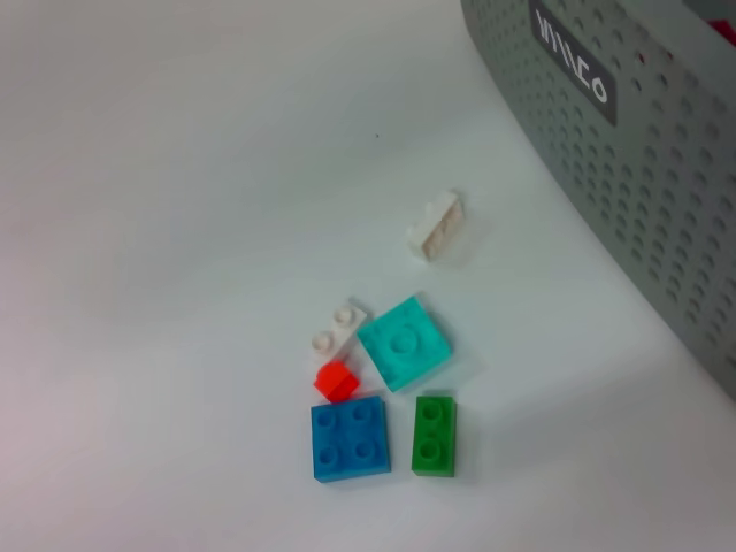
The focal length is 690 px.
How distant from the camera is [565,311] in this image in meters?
0.303

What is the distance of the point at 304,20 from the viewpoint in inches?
17.18

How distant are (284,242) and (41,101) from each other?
230 millimetres

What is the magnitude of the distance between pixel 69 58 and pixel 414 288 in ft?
1.048

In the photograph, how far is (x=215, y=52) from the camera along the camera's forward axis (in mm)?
446

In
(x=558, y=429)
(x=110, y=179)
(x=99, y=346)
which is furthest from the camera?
(x=110, y=179)

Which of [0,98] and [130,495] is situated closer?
[130,495]

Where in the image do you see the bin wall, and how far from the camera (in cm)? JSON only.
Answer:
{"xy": [621, 171], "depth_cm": 24.0}

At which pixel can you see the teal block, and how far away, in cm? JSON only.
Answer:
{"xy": [404, 340], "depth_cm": 30.8}

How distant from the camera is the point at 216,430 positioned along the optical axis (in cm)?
32.3

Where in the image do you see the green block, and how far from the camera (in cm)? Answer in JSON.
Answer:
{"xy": [432, 435], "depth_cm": 28.5}

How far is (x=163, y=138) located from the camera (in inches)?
16.64

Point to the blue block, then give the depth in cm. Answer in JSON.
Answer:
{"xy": [349, 439], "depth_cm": 29.3}

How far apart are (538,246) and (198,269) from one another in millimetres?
176

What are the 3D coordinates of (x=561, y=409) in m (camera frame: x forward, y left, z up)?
(0.284, -0.076, -0.053)

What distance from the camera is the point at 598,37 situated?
0.684ft

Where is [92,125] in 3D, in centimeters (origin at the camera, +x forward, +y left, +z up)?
(44.6, 17.9, 9.7)

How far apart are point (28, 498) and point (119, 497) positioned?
0.164ft

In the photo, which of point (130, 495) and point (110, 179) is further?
point (110, 179)

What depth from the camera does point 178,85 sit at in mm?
441

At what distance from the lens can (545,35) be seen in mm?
247
